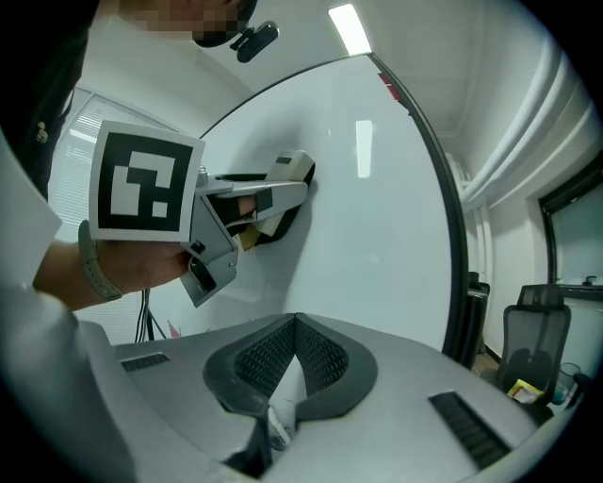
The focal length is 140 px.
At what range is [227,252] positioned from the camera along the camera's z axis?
11.9 centimetres

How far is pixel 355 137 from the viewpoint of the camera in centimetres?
16.7

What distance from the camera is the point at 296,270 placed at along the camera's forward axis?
6.82 inches

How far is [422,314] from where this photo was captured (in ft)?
0.336

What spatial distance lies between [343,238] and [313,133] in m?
0.184

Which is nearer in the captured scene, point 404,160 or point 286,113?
point 404,160

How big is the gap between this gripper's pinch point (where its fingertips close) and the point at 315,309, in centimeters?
5.9

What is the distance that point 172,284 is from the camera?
1.176ft

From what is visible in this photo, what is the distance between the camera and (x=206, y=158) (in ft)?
1.316

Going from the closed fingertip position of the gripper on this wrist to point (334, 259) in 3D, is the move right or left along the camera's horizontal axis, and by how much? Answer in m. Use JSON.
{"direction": "right", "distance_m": 0.044}

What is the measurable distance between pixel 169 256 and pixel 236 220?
6.8 centimetres

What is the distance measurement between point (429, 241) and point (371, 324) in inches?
3.92

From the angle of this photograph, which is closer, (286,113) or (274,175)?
(274,175)

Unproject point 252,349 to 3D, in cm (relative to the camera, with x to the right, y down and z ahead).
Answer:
(-2.6, 5.7, 6.1)

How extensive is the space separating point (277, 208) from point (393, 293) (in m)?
0.143

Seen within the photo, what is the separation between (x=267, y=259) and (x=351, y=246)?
115 millimetres

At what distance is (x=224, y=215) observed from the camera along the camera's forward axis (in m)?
0.112

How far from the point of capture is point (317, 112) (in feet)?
0.694

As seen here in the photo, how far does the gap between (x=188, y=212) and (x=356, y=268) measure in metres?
0.152

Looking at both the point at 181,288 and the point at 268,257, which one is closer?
the point at 268,257

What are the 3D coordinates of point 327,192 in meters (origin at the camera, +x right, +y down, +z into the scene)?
(0.033, -0.059, 0.173)

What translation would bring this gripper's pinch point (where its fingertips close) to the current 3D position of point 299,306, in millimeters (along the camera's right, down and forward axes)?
(4, 27, 57)

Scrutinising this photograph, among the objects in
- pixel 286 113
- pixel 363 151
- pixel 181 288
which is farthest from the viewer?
pixel 181 288

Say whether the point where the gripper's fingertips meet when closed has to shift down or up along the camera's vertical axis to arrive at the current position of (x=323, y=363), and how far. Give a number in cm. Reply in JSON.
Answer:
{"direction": "down", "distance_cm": 2.0}

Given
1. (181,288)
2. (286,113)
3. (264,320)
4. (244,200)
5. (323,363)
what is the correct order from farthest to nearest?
(181,288) → (286,113) → (244,200) → (264,320) → (323,363)

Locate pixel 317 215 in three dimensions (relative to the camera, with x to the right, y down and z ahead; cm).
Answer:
(2.1, -3.0, 17.3)

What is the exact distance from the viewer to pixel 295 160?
0.149m
